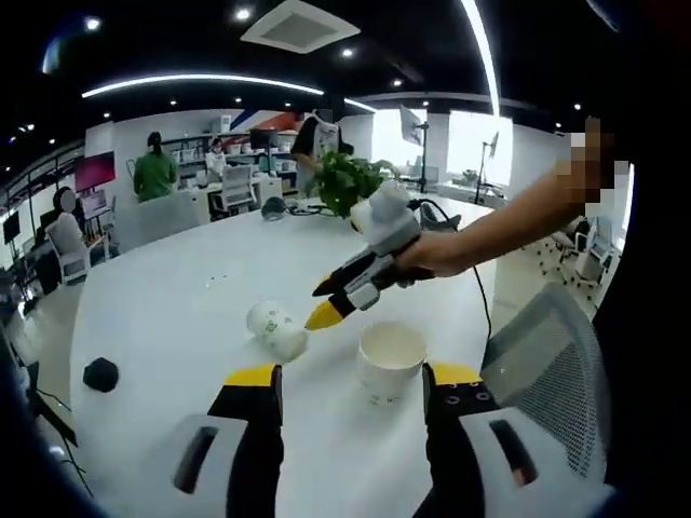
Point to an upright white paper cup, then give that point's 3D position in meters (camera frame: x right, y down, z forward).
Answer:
[390,360], at (0.045, 0.117, 0.240)

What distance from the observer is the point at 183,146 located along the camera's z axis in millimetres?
3530

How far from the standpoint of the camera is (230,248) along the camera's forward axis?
71.5 centimetres

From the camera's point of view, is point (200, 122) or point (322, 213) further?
point (200, 122)

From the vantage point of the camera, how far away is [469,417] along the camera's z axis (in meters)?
0.054

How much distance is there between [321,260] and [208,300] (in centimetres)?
33.1

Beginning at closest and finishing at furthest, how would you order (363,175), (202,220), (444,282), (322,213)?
(444,282) < (363,175) < (322,213) < (202,220)

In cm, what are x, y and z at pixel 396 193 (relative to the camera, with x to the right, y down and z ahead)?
(5.2, -7.3, 24.9)

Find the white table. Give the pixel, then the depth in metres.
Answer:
(184, 313), 0.394 metres

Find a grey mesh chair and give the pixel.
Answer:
(550, 356)

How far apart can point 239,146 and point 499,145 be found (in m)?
6.151

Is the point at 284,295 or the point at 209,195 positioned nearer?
the point at 284,295

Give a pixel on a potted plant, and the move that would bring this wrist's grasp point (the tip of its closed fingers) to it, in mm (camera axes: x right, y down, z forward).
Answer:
(350, 179), offset (1, -333, 667)

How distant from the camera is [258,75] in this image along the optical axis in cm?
295.6

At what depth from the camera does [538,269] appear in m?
2.391

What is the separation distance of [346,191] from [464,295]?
1.809ft

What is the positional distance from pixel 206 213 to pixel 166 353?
2685 mm

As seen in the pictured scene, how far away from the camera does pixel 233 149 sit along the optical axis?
175.82 inches

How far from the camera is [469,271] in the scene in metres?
0.611

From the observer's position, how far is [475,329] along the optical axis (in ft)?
1.279

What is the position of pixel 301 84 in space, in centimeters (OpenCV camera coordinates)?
(-97.7, -345.9, 352.7)
